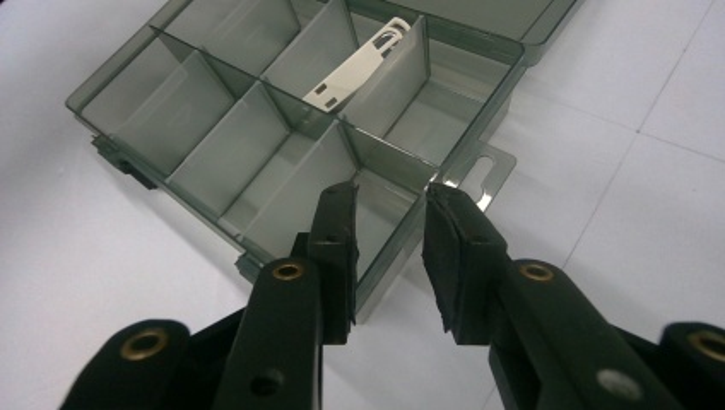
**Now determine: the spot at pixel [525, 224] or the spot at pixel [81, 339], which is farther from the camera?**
The spot at pixel [81, 339], it's more distant.

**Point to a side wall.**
[402, 226]

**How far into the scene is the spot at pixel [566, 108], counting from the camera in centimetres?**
It's about 17.6 centimeters away.

